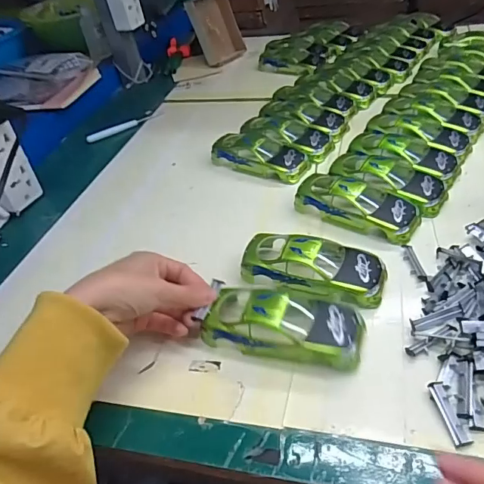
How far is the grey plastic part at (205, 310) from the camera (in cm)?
36.1
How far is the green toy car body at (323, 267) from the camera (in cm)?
39.1
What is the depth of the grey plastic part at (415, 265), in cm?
40.2
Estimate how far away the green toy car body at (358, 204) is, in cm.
45.1
